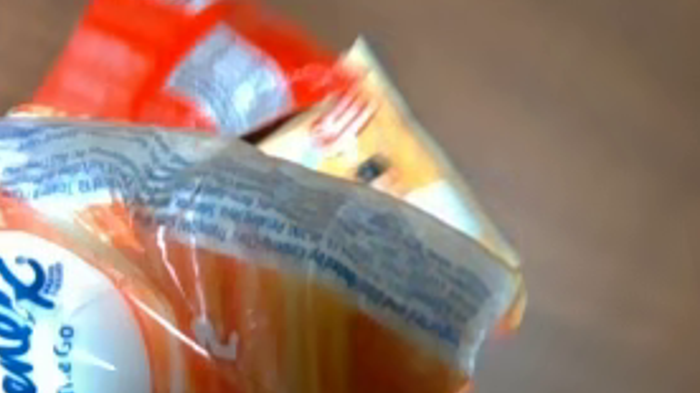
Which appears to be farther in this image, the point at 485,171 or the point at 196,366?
the point at 485,171

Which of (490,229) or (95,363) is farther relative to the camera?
(490,229)

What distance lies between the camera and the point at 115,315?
99mm

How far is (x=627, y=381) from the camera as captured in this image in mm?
491

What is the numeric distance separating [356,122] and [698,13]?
0.233 metres

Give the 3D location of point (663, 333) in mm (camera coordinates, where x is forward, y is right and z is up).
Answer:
(499, 189, -82)

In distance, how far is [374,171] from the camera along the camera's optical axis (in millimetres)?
379

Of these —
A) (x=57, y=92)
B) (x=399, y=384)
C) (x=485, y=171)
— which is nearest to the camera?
(x=399, y=384)

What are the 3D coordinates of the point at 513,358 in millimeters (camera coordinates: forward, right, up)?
(446, 88, -86)

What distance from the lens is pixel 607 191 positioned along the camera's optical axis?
1.504 ft

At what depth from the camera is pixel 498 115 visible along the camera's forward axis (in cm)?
41.5

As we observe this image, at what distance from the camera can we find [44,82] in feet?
1.025

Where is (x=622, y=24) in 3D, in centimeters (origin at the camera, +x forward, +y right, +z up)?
(44.3, 14.9, 9.5)

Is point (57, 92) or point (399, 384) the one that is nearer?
point (399, 384)

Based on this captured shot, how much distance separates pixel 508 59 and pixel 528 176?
6.3 cm

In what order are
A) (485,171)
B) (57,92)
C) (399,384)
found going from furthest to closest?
(485,171) → (57,92) → (399,384)

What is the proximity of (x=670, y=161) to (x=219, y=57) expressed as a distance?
281 mm

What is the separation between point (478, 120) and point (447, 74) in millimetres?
30

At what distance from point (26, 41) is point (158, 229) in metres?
0.244

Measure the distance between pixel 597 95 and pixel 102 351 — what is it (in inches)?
15.22

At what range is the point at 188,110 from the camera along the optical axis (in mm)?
336

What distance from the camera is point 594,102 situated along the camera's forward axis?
1.456ft

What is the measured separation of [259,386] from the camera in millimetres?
89
